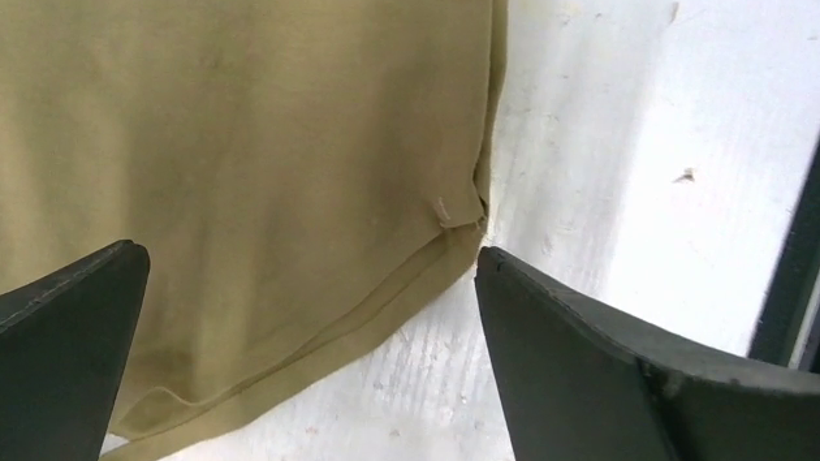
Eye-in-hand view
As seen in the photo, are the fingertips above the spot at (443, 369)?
Yes.
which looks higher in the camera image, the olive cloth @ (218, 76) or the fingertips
The olive cloth @ (218, 76).
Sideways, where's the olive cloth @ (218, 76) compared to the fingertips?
2.7 centimetres left.
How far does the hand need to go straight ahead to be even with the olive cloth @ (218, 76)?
4.9 centimetres.
